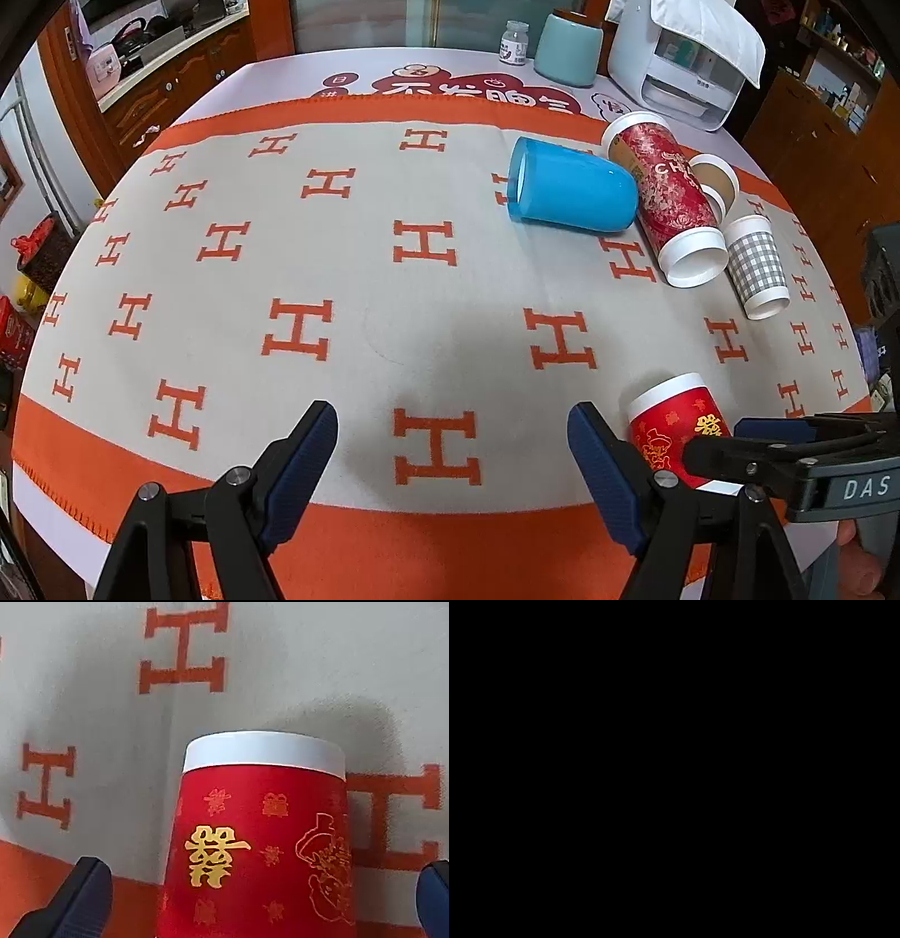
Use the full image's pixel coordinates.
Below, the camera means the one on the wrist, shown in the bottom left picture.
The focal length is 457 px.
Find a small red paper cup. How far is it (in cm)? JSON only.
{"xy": [254, 879], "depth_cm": 11.6}
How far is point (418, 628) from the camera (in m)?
0.166
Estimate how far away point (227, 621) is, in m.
0.199
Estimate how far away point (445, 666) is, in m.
0.161
